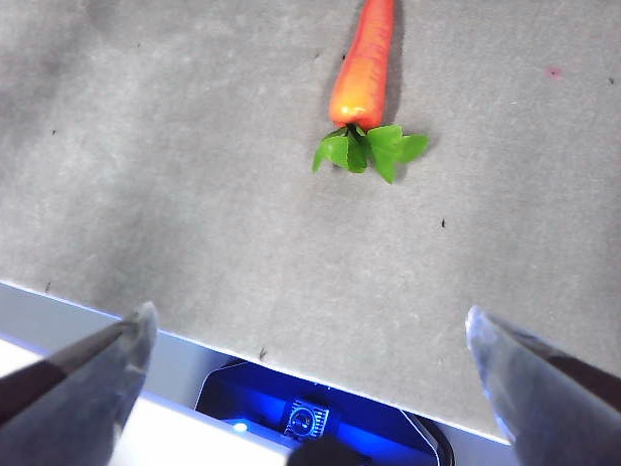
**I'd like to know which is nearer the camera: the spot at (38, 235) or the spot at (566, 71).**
The spot at (566, 71)

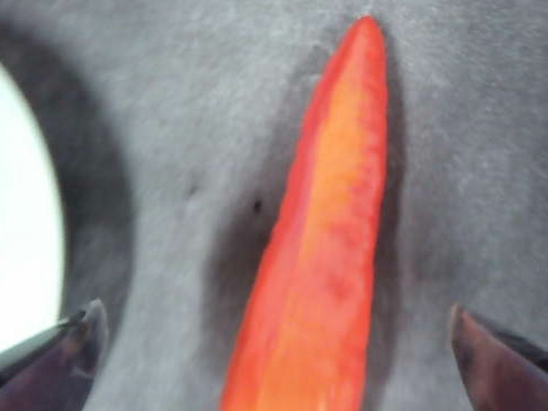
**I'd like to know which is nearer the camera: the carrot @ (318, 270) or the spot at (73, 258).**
The carrot @ (318, 270)

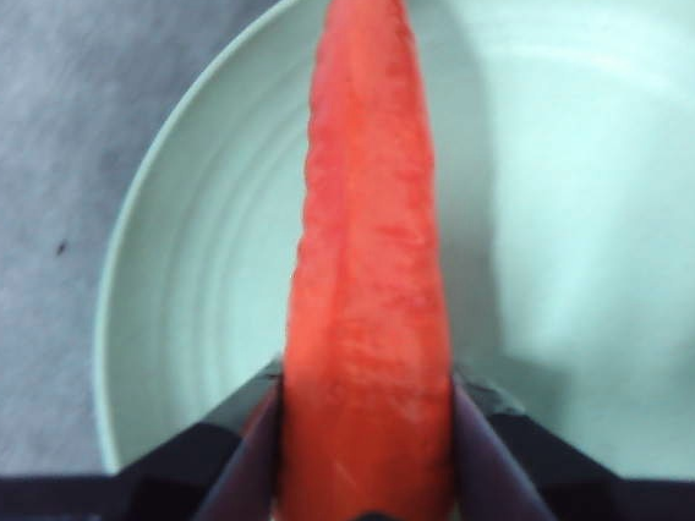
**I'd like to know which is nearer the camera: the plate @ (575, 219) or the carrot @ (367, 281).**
The carrot

